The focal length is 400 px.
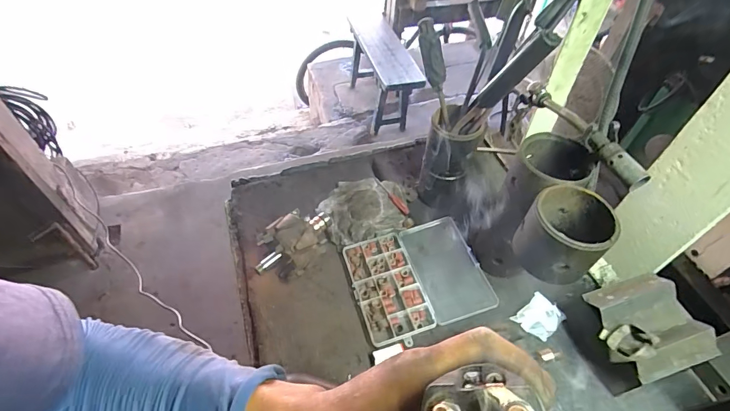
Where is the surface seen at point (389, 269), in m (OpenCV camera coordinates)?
(0.040, 0.103, 0.640)

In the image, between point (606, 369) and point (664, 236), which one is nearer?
point (606, 369)

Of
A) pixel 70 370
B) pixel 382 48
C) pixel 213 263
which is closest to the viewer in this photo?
pixel 70 370

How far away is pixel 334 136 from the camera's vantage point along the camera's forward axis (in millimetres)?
2521

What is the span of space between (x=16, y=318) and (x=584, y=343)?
640mm

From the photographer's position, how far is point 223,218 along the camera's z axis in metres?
1.711

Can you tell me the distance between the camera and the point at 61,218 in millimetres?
1371

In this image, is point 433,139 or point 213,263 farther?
point 213,263

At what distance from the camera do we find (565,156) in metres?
0.513

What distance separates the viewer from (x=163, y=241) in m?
1.737

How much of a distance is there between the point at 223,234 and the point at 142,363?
1527 millimetres

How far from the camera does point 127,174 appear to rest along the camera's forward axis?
2.267 metres

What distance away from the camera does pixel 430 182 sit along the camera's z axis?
0.692m

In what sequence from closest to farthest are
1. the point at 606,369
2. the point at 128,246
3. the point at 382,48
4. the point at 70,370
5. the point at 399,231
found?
the point at 70,370, the point at 606,369, the point at 399,231, the point at 128,246, the point at 382,48

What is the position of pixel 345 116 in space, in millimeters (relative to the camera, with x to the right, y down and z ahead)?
(-133, -598, 2661)

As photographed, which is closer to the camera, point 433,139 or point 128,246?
point 433,139

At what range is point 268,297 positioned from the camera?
24.33 inches

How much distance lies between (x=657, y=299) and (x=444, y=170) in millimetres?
342

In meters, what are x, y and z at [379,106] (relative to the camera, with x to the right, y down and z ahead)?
(0.092, -0.625, 2.515)

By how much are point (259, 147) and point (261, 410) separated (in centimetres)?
230.1

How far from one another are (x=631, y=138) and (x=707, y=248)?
98.8cm

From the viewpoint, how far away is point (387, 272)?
2.051ft

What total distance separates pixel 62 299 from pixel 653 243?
849mm
